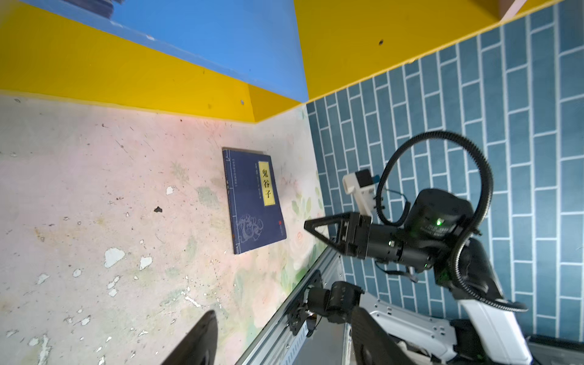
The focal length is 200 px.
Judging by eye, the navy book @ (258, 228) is 42.5 cm from the camera.
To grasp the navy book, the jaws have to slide left.
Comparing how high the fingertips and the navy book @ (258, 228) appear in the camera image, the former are lower.
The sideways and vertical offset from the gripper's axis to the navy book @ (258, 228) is 5.5 cm to the left and 16.2 cm down.
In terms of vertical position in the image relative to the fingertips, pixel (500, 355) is further down.
